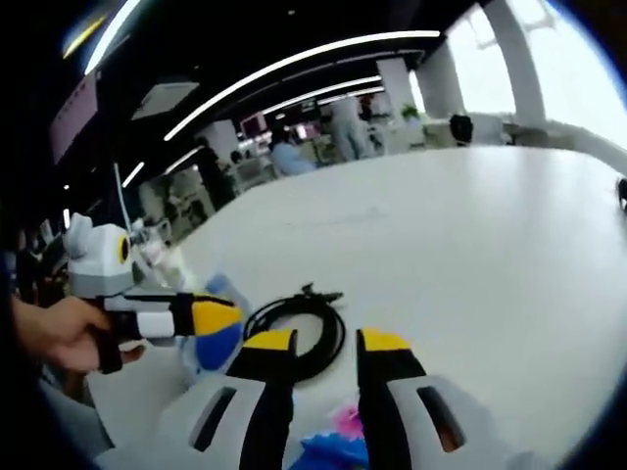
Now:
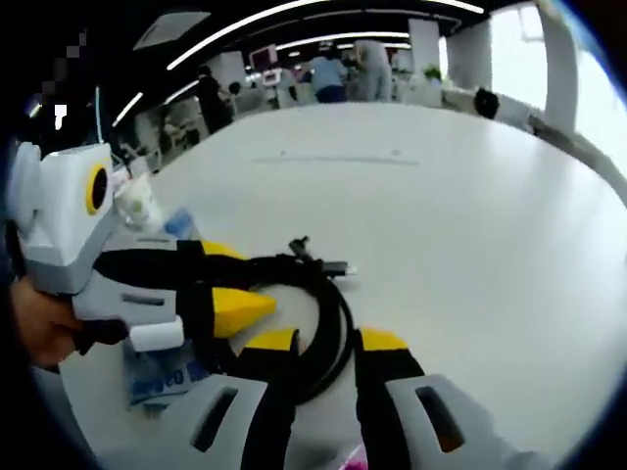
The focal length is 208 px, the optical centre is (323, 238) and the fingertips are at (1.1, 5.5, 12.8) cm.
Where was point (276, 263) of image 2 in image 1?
[293, 301]
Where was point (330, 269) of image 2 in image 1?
[327, 296]
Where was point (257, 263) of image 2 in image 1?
[282, 302]
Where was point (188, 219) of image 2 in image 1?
[226, 282]
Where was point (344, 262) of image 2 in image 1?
[340, 293]
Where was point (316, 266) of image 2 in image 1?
[319, 297]
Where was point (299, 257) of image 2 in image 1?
[307, 294]
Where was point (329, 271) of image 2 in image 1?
[326, 298]
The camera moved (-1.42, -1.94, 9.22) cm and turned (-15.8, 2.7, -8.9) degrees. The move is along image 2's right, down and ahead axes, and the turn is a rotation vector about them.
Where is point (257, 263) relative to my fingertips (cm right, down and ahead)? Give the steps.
Match in image 1: (282, 302)
Lens distortion: too large to triangulate
Estimated depth ≈ 15.6 cm
Right of the camera ≈ -5.2 cm
Down from the camera ≈ 2.0 cm
From the fingertips = (right, down, depth) − fingertips = (-5.2, 2.0, 15.6) − (1.1, 5.5, 12.8) = (-6.3, -3.5, 2.8) cm
Between the fingers? no
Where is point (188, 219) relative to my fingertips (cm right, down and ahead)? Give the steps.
Match in image 1: (226, 282)
Lens distortion: too large to triangulate
Estimated depth ≈ 21.0 cm
Right of the camera ≈ -16.2 cm
Down from the camera ≈ -2.2 cm
From the fingertips = (right, down, depth) − fingertips = (-16.2, -2.2, 21.0) − (1.1, 5.5, 12.8) = (-17.3, -7.7, 8.2) cm
Between the fingers? no
